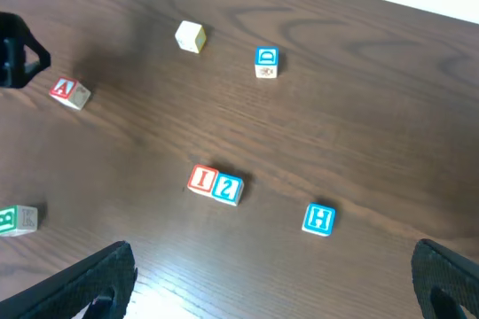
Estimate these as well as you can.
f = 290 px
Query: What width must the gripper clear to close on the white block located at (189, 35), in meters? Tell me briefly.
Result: roughly 0.040 m
